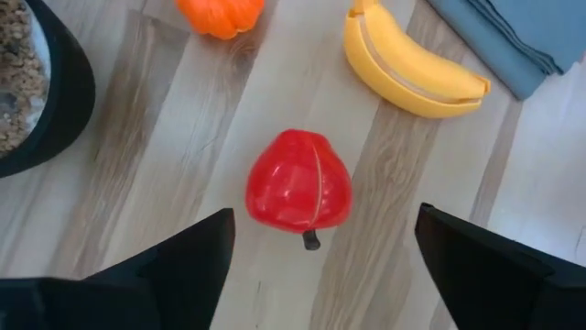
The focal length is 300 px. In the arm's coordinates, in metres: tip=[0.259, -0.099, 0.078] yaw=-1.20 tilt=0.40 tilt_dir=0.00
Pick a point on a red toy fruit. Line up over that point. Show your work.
Red toy fruit: at (299, 183)
Spot straight below the gripper: (306, 209)
Offset right in the image: about -0.003 m
Offset up in the image: about 0.013 m
Image right, in the arm's axes = (cos(yaw), sin(yaw)) = (cos(-1.20), sin(-1.20)) = (0.362, -0.932)
Image up, in the arm's axes = (-sin(yaw), cos(yaw)) = (0.932, 0.362)
Move = offset right * image right + offset up * image up = -0.003 * (0.362, -0.932) + 0.013 * (0.932, 0.362) = (0.011, 0.008) m
Target = tip + move = (0.259, -0.099) + (0.011, 0.008) = (0.270, -0.091) m
Distance to move = sqrt(0.011^2 + 0.008^2) = 0.014 m
Lined up before the move (within 0.02 m)? 0.014 < 0.02, so yes
